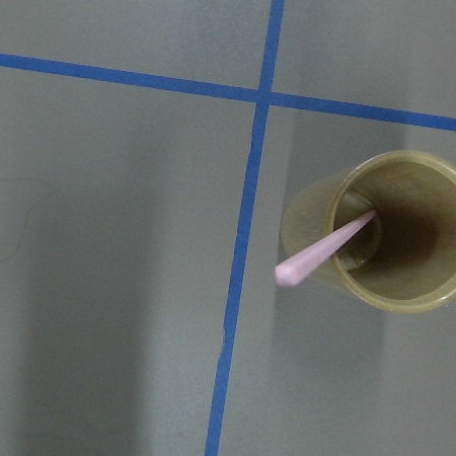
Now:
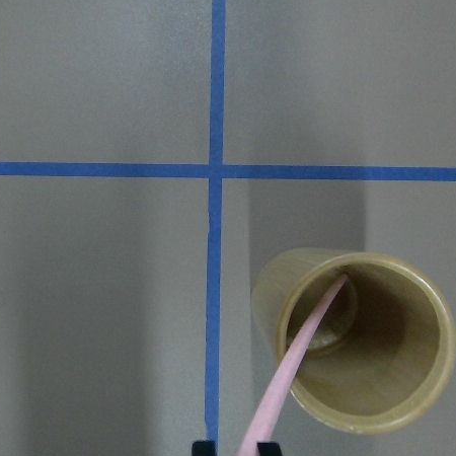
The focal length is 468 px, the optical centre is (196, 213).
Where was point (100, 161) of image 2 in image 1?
[156, 73]
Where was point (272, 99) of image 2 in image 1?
[326, 36]
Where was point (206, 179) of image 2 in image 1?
[253, 104]
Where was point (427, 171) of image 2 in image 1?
out of view
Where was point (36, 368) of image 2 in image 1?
[72, 259]
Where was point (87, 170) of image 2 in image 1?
[143, 80]
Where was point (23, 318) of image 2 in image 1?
[65, 211]
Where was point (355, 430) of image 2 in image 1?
[384, 307]
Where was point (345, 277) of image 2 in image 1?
[374, 211]
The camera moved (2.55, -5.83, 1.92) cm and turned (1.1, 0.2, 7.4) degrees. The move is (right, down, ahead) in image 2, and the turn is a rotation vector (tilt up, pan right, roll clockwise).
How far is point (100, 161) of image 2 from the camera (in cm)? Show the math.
In image 1: (156, 73)
Lens distortion: small
With the camera's turn undone = (156, 73) rotated by (-1.1, -0.2, -7.4) degrees = (138, 89)
Disparity in y = 89 - 161 = -72 px
Pixels from centre = 89 - 213 = -124 px
Depth = (focal length * move down - pixels from centre * move ahead) / disparity = (468 * (-5.83) - (-124) * 1.92) / (-72) = (-2728.44 - (-238.08)) / (-72) = -2490.36 / (-72) = 34.6 cm
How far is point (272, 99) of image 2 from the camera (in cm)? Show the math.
In image 1: (326, 36)
Lens distortion: small
With the camera's turn undone = (326, 36) rotated by (-1.1, -0.2, -7.4) degrees = (300, 31)
Disparity in y = 31 - 99 = -68 px
Pixels from centre = 31 - 213 = -182 px
Depth = (focal length * move down - pixels from centre * move ahead) / disparity = (468 * (-5.83) - (-182) * 1.92) / (-68) = (-2728.44 - (-349.44)) / (-68) = -2379 / (-68) = 35.0 cm
